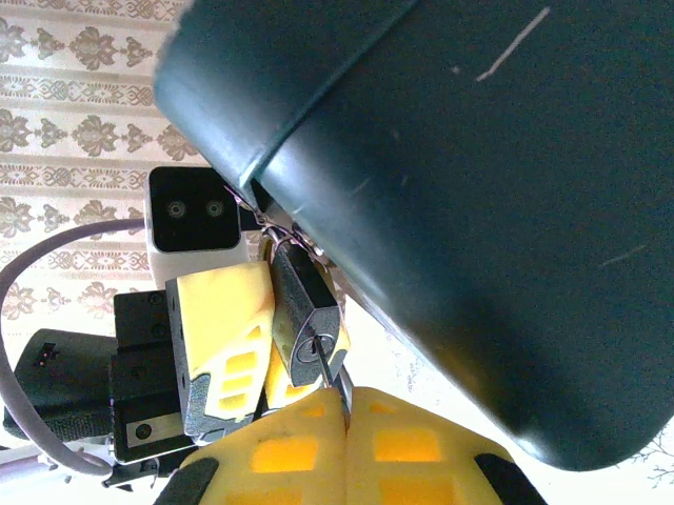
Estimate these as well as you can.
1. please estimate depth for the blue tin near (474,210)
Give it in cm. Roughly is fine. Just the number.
5
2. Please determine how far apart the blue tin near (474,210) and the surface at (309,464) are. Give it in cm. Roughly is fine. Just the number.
5
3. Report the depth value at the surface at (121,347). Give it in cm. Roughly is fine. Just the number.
17
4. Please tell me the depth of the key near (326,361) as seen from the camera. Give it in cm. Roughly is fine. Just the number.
12
